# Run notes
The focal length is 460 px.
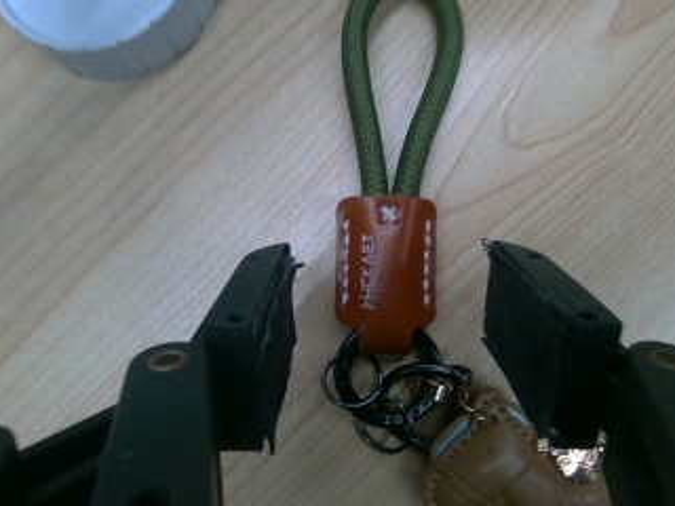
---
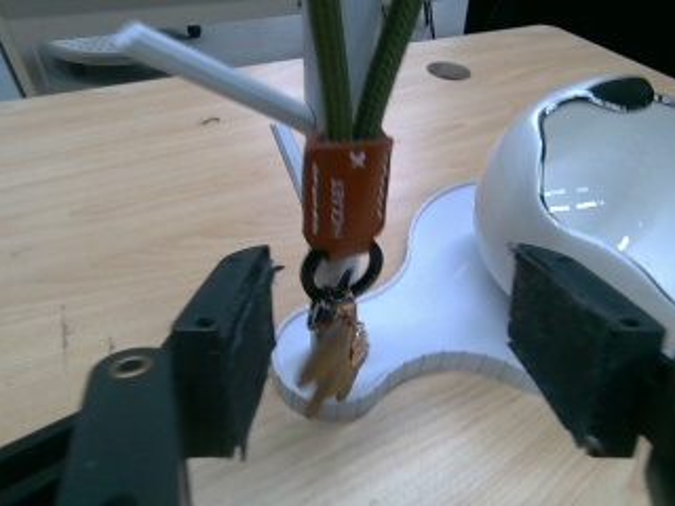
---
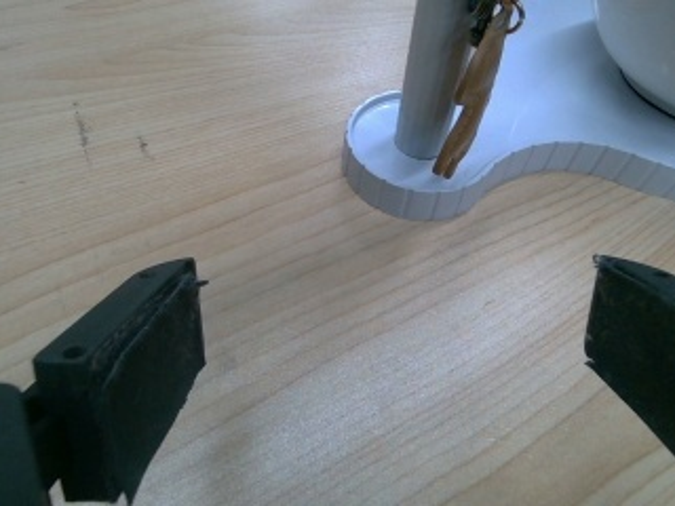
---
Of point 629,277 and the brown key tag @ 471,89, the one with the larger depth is the brown key tag @ 471,89.
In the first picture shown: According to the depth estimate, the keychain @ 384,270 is 0.113 m from the camera.
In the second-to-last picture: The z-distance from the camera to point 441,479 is 0.193 m.
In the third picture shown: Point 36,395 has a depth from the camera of 0.060 m.
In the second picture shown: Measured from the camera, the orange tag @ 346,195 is 0.127 m away.
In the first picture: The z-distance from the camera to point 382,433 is 0.120 m.
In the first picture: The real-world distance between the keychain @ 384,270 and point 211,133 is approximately 0.063 m.
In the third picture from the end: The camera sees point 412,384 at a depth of 0.120 m.
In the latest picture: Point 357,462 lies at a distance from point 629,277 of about 0.082 m.
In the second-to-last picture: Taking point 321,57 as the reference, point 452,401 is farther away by 0.106 m.
